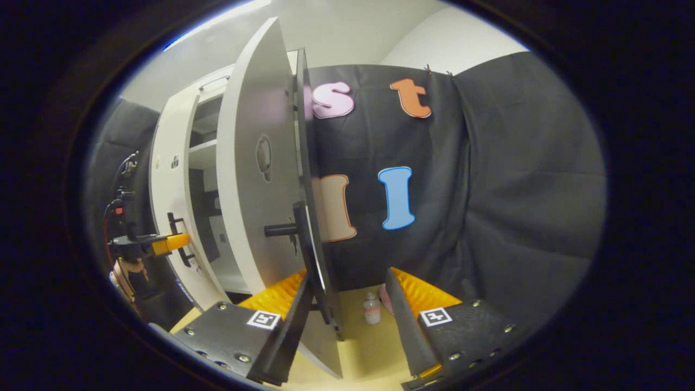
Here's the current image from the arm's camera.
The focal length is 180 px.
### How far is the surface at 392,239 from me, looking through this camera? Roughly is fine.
695 millimeters

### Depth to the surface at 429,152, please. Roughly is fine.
676 millimeters

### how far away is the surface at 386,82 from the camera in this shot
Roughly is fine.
636 millimeters

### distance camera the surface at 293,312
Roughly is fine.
73 millimeters

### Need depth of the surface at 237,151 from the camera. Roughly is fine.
86 millimeters

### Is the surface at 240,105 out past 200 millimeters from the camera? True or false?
false

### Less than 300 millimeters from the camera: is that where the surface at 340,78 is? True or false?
false

